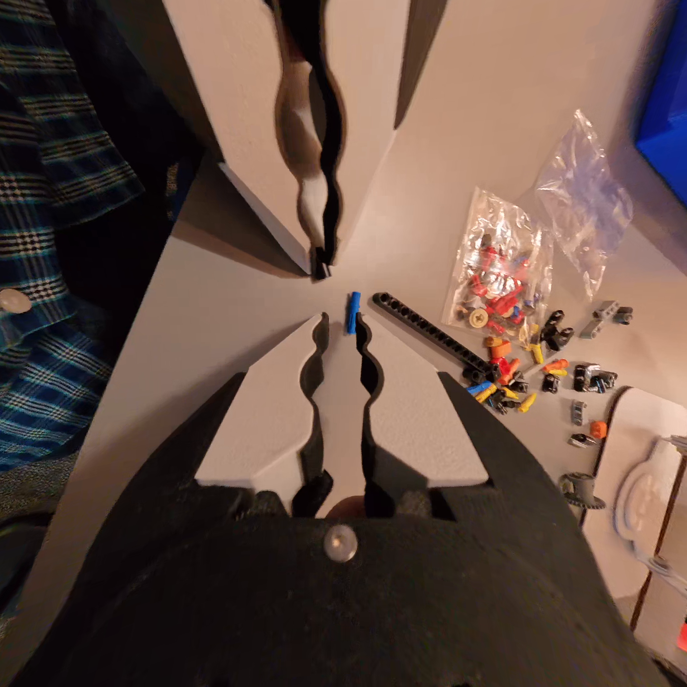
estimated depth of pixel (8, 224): 11.4cm
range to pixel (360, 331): 12.4cm
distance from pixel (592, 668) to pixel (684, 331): 45.9cm
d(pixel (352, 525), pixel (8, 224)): 16.8cm
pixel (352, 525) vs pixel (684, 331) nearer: pixel (352, 525)
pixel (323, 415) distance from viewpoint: 16.5cm
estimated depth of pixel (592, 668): 3.8cm
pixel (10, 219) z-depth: 11.4cm
